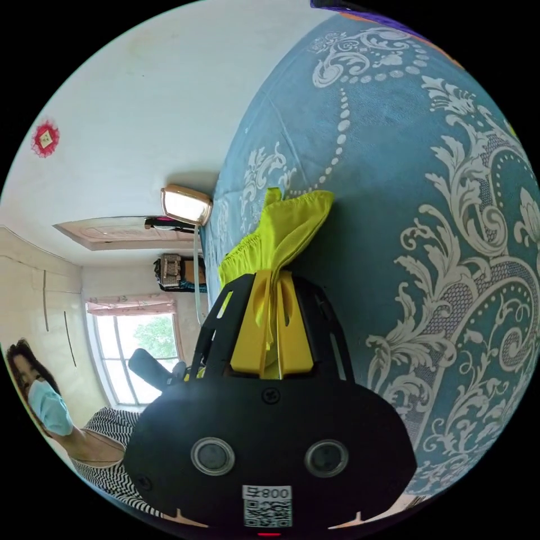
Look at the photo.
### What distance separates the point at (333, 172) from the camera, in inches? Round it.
Approximately 7 inches.

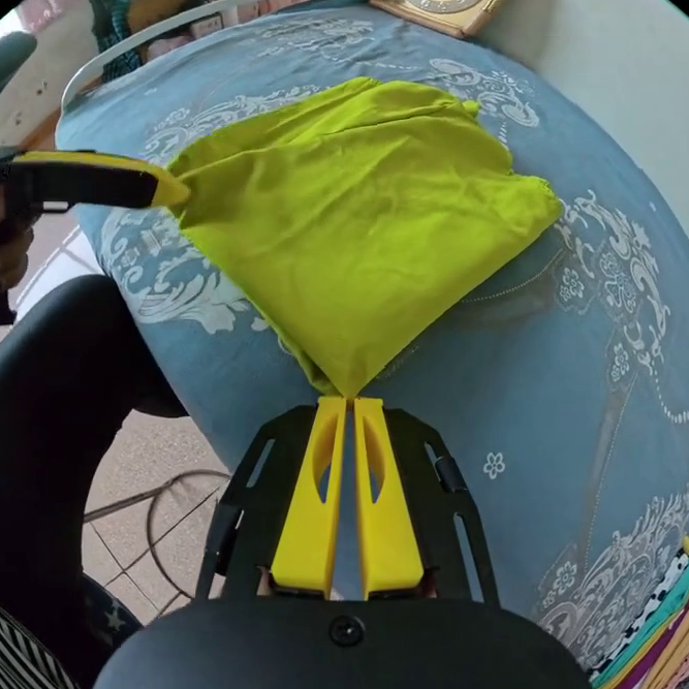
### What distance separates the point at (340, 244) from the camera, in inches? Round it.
Approximately 10 inches.

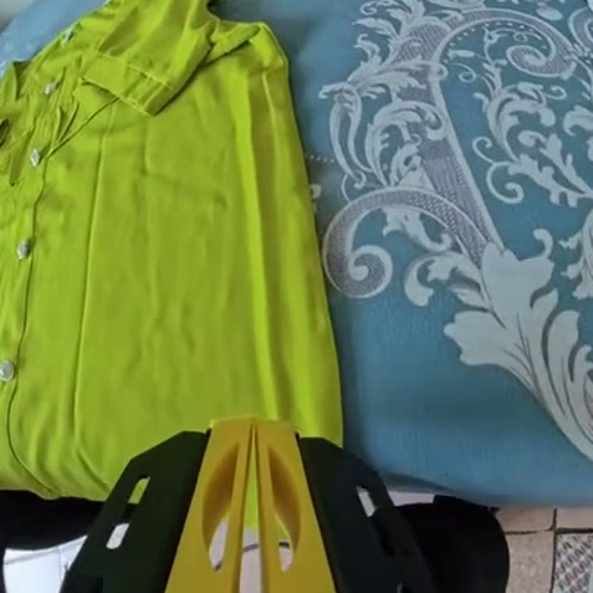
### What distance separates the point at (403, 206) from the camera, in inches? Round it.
Approximately 10 inches.

